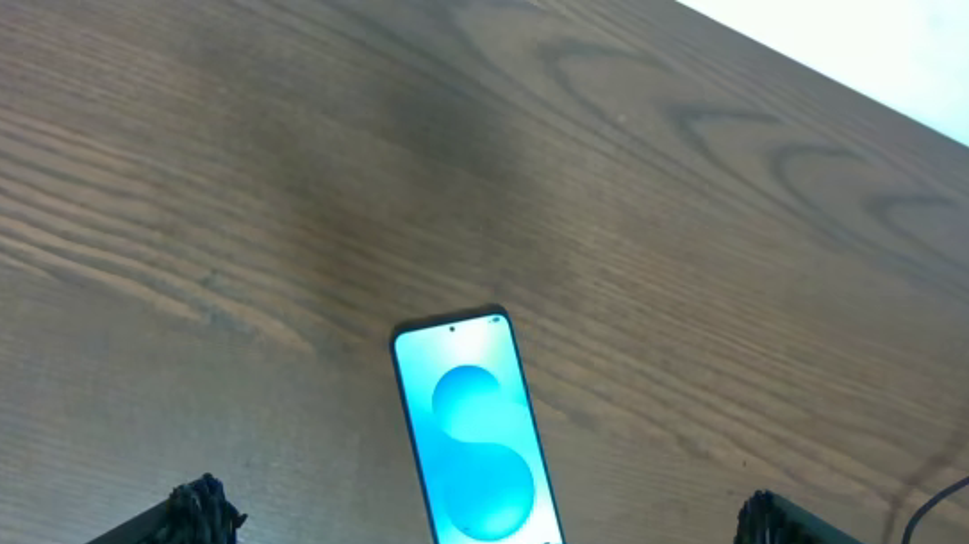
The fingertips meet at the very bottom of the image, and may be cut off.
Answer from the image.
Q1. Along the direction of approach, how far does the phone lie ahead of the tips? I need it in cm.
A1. Around 19.9 centimetres to go.

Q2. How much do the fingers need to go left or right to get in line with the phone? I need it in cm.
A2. Roughly 0.4 centimetres left for the phone.

